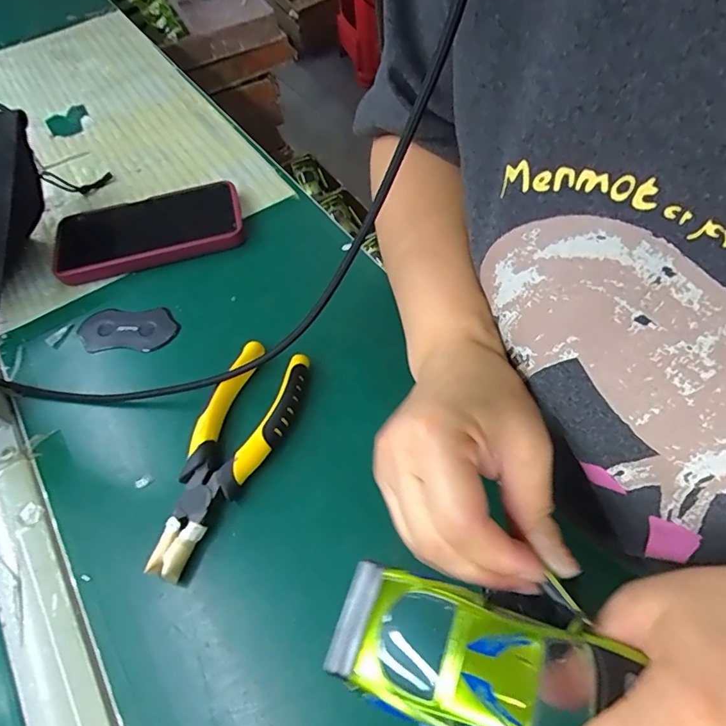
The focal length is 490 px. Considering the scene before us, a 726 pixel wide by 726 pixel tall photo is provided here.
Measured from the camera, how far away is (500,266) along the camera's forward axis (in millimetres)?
234

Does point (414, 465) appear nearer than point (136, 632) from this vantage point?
Yes

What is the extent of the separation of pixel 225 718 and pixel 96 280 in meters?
0.351

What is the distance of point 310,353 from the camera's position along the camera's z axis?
0.362 metres

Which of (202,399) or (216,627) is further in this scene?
(202,399)

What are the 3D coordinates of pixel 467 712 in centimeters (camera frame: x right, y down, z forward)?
(3.7, 12.2, 16.7)

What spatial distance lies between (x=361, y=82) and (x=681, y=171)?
2.040 m

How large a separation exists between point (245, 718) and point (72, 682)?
0.316ft

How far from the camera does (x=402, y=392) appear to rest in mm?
354

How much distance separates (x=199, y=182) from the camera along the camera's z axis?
483 millimetres

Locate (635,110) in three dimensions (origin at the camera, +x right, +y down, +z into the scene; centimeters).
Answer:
(10.0, -9.2, 17.9)

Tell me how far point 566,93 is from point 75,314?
39.5cm

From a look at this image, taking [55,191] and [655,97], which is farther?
[55,191]

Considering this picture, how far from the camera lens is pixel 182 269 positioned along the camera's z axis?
438mm

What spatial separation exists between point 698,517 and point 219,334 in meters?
0.330

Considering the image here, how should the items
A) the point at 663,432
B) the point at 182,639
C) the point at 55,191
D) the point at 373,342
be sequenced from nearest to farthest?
the point at 663,432
the point at 182,639
the point at 373,342
the point at 55,191

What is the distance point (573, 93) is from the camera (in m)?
0.187

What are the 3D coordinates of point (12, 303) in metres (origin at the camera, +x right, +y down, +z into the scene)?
(-0.294, -0.050, 0.420)

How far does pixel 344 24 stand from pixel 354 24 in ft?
0.121

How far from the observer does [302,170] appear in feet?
3.520

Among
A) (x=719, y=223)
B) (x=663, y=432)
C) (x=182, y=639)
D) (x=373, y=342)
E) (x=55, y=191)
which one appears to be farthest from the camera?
(x=55, y=191)

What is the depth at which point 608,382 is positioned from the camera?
0.686 feet

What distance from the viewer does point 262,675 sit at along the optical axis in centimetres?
26.3
